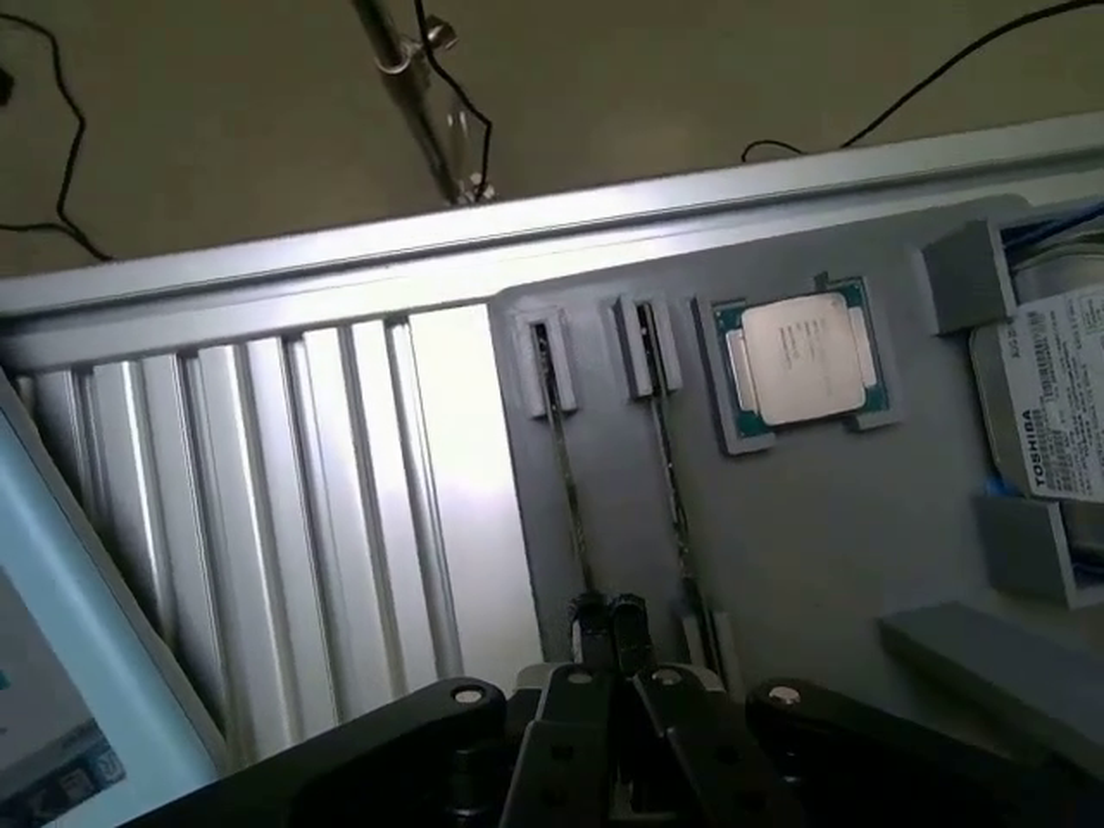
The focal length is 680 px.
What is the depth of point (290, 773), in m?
0.079
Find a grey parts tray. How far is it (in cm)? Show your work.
Pixel: (825, 530)
Edge pixels: (525, 525), (985, 452)
Size in pixels = √((985 - 525)² + (525 - 452)²) = 466 px
True size ≈ 17.0 cm
Depth = focal length × true size / size in pixels = 680 × 17.0 / 466 = 24.8 cm
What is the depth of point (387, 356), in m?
0.252
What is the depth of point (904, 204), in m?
0.260
